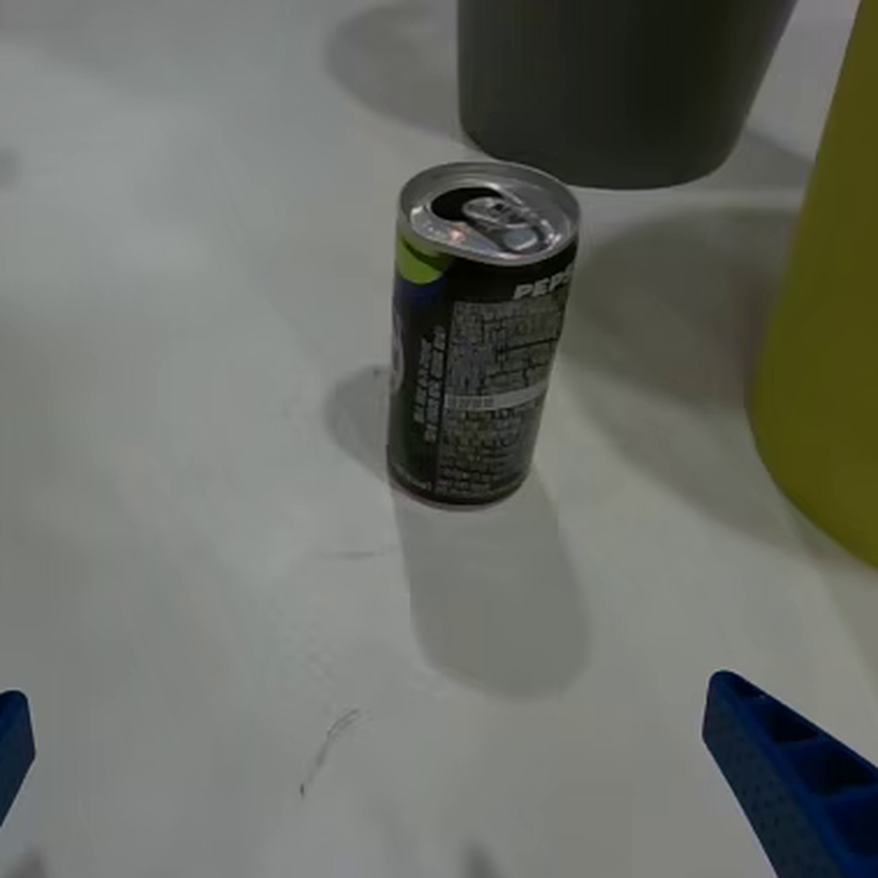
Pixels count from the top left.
<question>Please tell me the depth of the can at (483, 276) as seen from the camera.</question>
<answer>Roughly 243 mm from the viewpoint.</answer>
<question>In this image, is the can at (483, 276) narrower than 68 mm? Return a boolean.</question>
<answer>True</answer>
<question>The length of the can at (483, 276) is what?</question>
<answer>Looks like 109 mm.</answer>
